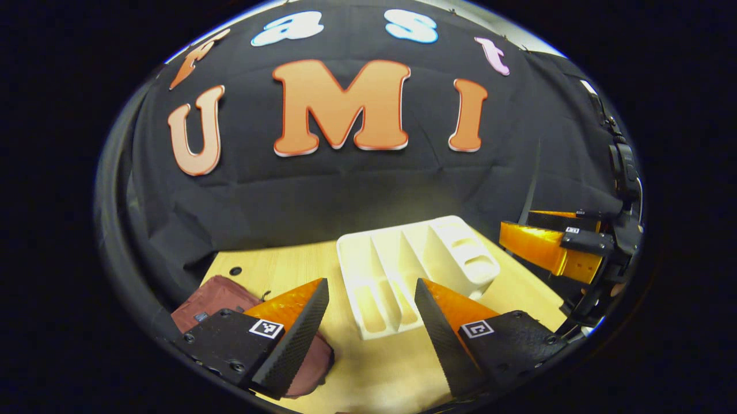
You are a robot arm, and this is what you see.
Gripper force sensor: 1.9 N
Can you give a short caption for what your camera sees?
A robot gripper reaches toward a pale divided tray, with large cut-out letters on a black cloth behind it.
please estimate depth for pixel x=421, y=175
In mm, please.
611 millimeters
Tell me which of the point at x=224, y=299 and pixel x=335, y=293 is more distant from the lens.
Pixel x=335, y=293
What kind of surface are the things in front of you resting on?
A light wooden table.
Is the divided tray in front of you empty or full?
The tray looks empty.
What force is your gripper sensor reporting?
1.9 N
